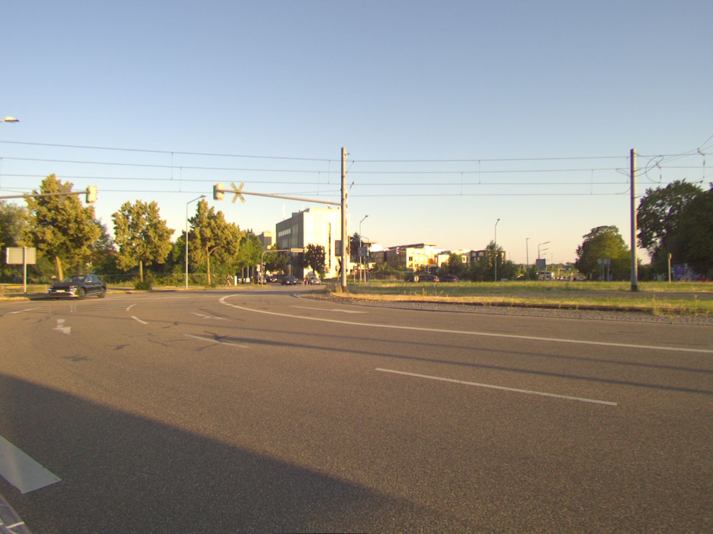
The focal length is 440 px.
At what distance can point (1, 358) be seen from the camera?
7.91 metres

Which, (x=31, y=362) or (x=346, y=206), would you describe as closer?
(x=31, y=362)

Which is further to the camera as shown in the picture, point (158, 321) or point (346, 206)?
point (346, 206)

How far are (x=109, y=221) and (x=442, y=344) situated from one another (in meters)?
44.0

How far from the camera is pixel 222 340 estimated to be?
32.4 feet

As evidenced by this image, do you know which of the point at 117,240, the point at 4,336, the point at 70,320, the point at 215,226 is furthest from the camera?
the point at 215,226

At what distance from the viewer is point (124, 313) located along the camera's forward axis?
16.8 meters

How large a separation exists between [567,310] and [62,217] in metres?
35.1

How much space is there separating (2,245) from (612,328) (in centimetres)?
4335

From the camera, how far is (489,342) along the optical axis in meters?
9.17

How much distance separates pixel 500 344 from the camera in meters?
8.94

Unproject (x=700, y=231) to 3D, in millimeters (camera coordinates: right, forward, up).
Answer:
(52431, 71131, 5371)

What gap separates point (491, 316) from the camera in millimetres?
14044

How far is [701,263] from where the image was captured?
242ft

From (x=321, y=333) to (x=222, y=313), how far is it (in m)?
7.05

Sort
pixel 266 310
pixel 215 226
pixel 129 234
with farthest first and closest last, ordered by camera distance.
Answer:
pixel 215 226
pixel 129 234
pixel 266 310

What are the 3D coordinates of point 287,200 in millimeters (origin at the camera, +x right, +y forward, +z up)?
(-4091, 26030, 3814)

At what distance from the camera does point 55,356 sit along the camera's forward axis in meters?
8.03

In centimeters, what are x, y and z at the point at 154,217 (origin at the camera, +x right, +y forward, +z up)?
(-2064, 4428, 491)

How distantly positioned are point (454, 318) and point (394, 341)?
193 inches

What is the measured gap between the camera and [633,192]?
28.3 m

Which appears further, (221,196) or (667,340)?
(221,196)

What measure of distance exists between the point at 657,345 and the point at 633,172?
23.7m
